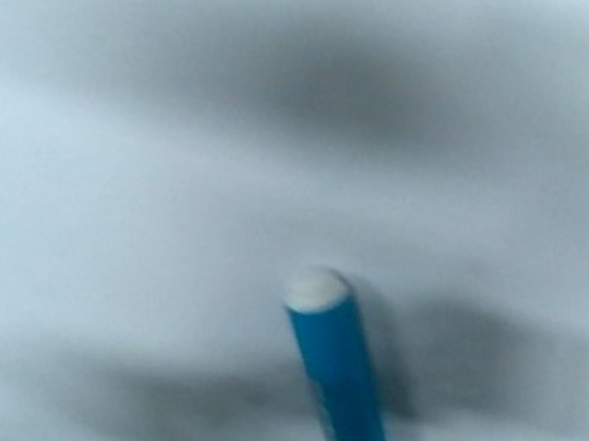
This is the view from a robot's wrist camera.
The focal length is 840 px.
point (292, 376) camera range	22.3 cm
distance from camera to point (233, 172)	20.8 cm
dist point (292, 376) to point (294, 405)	0.9 cm
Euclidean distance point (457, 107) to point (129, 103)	7.8 cm
